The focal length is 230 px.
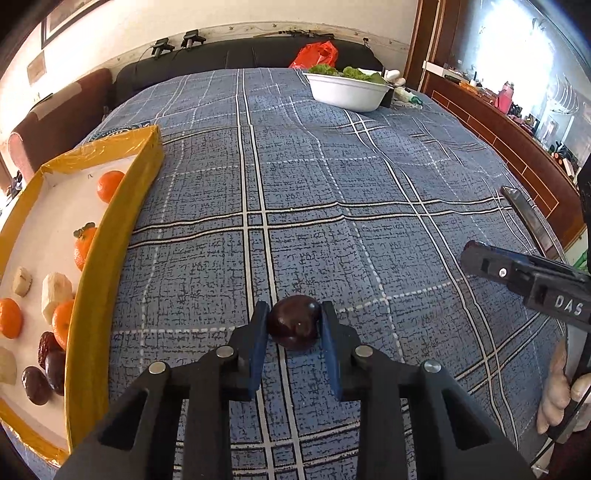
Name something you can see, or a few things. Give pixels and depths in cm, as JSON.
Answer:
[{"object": "dark plum", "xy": [293, 326], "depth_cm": 10.8}]

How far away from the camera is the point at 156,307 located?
4.81 inches

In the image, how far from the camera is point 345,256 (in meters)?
0.16

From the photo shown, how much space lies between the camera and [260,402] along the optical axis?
98mm

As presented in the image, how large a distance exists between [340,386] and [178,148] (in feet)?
0.92

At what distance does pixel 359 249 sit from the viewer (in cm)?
16.0

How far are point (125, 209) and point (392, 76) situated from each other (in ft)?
1.66

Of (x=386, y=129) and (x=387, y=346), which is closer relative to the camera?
(x=387, y=346)

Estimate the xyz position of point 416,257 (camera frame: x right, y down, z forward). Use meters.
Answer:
(0.097, 0.007, 0.161)

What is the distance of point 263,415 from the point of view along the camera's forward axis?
9.3 centimetres

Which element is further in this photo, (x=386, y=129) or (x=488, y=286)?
(x=386, y=129)

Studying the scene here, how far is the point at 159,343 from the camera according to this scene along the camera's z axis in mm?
109

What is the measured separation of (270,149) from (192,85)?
16.69 inches

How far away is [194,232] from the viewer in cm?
16.1

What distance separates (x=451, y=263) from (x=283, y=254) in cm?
14.1

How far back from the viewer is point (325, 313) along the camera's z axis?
10.6 cm

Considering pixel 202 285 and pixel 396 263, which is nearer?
pixel 202 285

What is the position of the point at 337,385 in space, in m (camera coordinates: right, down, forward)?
(0.015, 0.046, 0.066)
